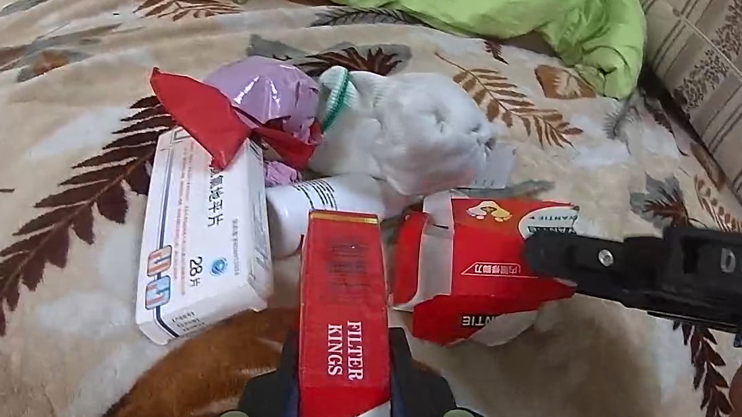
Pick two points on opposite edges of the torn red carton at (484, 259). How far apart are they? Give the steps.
Actual size ≈ 6.3 cm
Endpoints: (479, 342), (488, 197)
Size in pixels = √((488 − 479)² + (342 − 197)²) = 145 px
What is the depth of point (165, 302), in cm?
13.2
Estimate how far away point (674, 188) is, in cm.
36.5
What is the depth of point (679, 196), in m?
0.359
